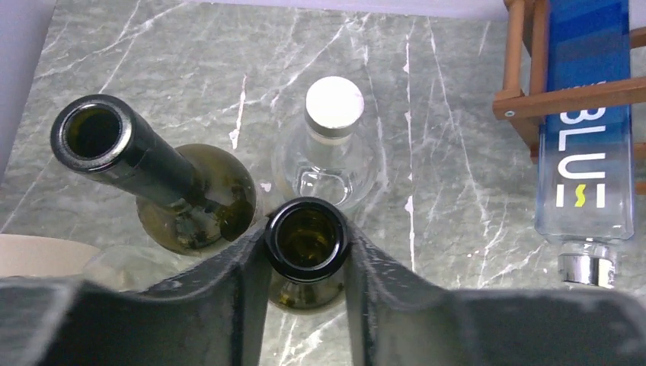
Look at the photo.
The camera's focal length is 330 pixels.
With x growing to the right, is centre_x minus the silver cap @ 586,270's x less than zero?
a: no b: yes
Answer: b
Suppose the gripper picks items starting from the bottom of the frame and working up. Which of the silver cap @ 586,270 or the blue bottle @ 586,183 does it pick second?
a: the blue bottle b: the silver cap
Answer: a
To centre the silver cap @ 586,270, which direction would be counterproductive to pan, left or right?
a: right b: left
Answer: b
